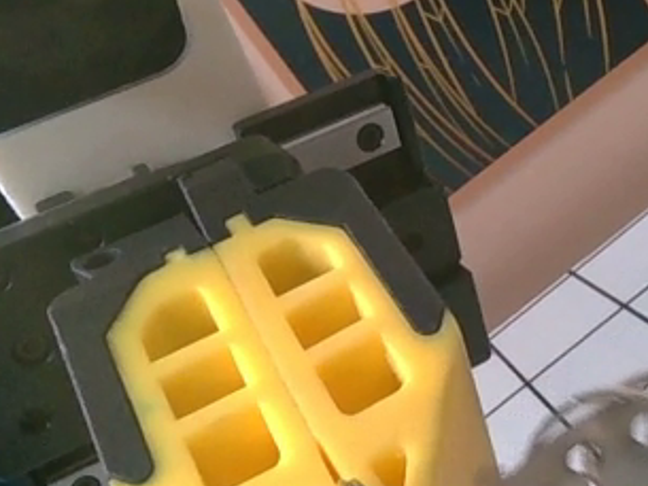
| estimated depth of pixel 519,391 | 65.7 cm |
| depth to pixel 230,323 | 12.1 cm |
| line length pixel 530,412 to pixel 145,470 | 55.7 cm |
| relative depth pixel 600,54 wrt pixel 364,289 | 65.5 cm |
| pixel 530,412 camera range | 62.5 cm |
